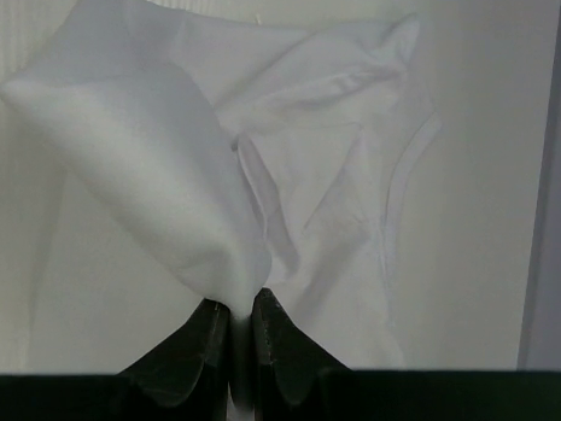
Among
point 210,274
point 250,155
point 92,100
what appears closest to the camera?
point 92,100

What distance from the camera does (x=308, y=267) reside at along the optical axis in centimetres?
32.5

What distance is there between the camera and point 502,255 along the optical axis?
1.352ft

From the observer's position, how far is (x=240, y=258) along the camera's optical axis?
0.127 m

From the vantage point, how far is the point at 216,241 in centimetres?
12.3

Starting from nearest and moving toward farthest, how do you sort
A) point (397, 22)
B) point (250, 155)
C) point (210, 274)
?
point (210, 274) → point (250, 155) → point (397, 22)

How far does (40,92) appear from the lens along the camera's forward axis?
10.1 cm

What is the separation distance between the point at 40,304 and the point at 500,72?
14.67 inches

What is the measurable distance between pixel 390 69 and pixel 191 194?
264 mm

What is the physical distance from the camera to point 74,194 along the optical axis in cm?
25.3

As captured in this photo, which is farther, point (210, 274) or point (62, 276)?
point (62, 276)

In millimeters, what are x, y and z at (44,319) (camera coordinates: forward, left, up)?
(250, 131, -60)

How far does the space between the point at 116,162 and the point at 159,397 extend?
0.203 ft

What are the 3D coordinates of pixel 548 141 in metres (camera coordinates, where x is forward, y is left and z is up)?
(0.429, -0.229, 0.059)

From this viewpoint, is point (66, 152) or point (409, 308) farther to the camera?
point (409, 308)

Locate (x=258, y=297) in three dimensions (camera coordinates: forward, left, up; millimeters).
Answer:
(129, 6, -24)

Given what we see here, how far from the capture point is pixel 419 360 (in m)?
0.379

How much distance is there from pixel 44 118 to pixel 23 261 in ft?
0.562

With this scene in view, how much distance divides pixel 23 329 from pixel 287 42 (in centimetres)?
23.3

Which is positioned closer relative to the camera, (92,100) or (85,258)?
(92,100)

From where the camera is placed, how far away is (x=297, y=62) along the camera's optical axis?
0.311 metres

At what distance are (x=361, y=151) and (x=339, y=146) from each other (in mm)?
18

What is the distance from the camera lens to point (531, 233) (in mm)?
426
